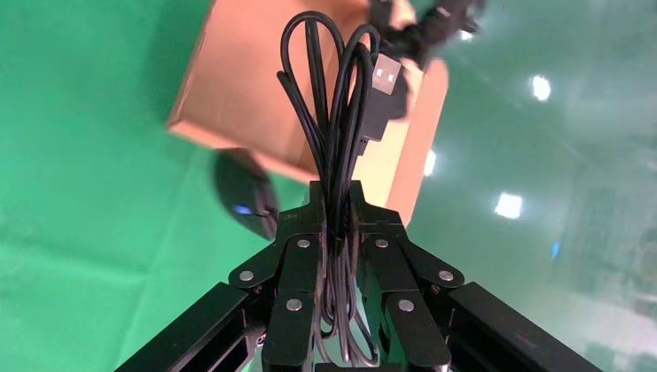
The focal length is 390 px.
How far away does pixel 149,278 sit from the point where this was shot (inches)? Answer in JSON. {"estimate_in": 15.4}
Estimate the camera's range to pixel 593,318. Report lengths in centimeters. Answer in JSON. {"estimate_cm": 102.3}
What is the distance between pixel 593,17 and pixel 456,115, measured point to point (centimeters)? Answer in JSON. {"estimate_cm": 54.0}
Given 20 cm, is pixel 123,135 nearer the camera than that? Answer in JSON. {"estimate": false}
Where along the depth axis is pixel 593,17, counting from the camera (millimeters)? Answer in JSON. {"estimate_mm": 906}
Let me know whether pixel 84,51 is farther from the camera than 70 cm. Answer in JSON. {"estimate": false}
